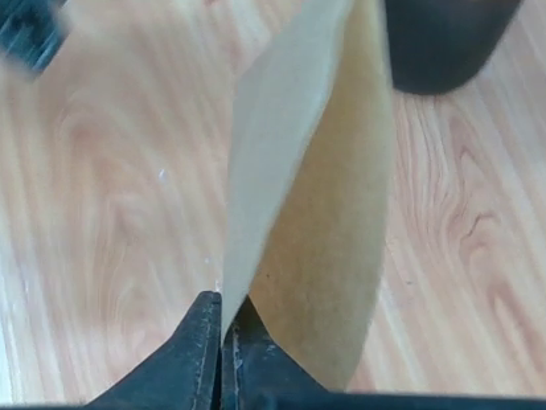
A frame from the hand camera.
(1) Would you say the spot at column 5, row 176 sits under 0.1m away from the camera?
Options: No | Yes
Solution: No
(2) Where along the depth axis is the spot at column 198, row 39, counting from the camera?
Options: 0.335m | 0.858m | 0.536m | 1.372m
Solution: 0.335m
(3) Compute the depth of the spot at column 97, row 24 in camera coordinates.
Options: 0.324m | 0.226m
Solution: 0.324m
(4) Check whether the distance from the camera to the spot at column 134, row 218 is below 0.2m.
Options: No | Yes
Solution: No
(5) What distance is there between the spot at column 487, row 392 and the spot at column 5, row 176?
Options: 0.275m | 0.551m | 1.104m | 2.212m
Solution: 0.275m
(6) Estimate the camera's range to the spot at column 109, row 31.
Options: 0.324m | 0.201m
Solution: 0.324m
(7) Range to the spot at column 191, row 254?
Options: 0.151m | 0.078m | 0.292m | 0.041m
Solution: 0.292m
